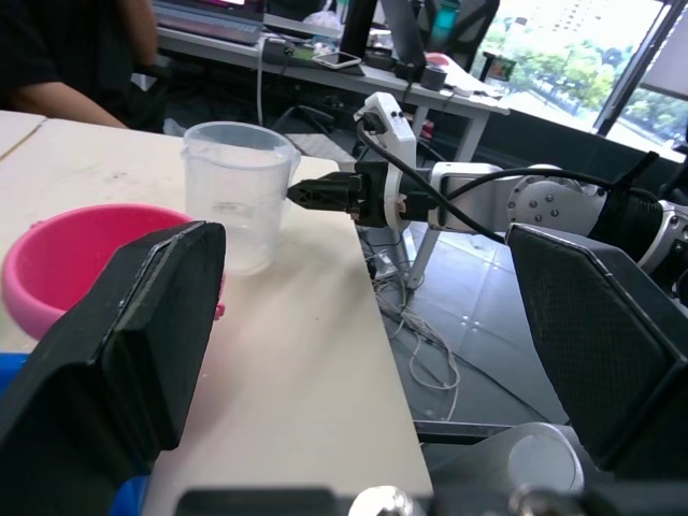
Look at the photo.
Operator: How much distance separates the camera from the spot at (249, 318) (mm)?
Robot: 349 mm
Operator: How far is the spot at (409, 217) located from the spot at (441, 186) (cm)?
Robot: 4.5 cm
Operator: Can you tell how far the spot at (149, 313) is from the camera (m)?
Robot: 0.060 m
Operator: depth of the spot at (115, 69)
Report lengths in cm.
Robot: 88.4 cm
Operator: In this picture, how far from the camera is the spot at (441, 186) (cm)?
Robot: 37.0 cm
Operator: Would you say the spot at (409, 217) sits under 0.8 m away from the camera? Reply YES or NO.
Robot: YES
